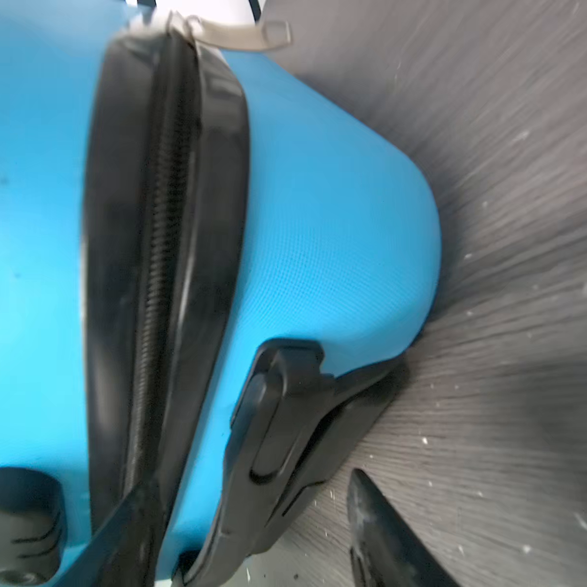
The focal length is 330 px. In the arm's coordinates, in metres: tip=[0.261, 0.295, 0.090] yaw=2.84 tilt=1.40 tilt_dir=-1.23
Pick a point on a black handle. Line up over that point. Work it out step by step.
Black handle: at (289, 421)
Where the gripper would land: (459, 477)
Error right in the picture ≈ 0.003 m
Error up in the picture ≈ 0.015 m
Picture right, in the arm's axes = (cos(yaw), sin(yaw)) = (cos(2.84), sin(2.84)) = (-0.955, 0.297)
Picture up, in the arm's axes = (-sin(yaw), cos(yaw)) = (-0.297, -0.955)
Move = error right * picture right + error up * picture up = 0.003 * (-0.955, 0.297) + 0.015 * (-0.297, -0.955) = (-0.007, -0.013) m
New position = tip + move = (0.261, 0.295) + (-0.007, -0.013) = (0.254, 0.282) m
Distance to move = sqrt((-0.007)^2 + (-0.013)^2) = 0.015 m
Lined up to begin with (within 0.02 m)? 0.015 < 0.02, so yes
